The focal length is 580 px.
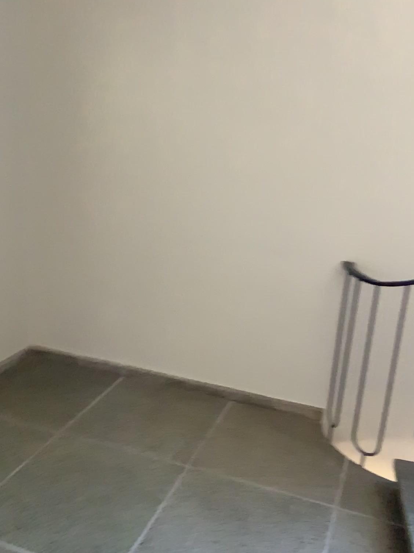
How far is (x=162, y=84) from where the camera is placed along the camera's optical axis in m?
2.99

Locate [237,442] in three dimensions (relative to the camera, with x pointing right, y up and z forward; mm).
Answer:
(150, -828, 2885)

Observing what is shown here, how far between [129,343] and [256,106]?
4.99 ft

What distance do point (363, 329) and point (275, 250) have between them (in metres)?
0.61

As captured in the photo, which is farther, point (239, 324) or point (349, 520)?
point (239, 324)

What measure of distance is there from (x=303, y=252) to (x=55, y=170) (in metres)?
1.47

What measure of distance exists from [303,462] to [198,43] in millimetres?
2079

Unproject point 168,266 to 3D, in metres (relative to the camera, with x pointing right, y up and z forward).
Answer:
(-0.21, 0.05, 3.24)

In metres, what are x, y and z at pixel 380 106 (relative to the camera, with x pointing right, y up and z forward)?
(0.79, 0.77, 2.67)

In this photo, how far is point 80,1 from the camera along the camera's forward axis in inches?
119

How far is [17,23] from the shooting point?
3116 millimetres

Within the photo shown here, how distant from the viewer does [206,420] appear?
307cm

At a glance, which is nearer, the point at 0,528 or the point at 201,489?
the point at 0,528

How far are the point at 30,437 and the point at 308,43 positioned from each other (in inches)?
88.8

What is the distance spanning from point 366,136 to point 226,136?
69 cm

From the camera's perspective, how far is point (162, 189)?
123 inches

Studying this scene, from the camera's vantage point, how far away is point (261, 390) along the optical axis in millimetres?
3241

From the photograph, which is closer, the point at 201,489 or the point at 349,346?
the point at 201,489

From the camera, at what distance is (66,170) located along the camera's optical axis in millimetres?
3302

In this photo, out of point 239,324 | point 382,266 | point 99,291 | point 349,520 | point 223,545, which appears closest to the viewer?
point 223,545

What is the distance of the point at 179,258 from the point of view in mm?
3207

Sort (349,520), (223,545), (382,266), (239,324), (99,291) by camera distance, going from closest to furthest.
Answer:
(223,545)
(349,520)
(382,266)
(239,324)
(99,291)

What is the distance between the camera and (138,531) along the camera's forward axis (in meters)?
2.24
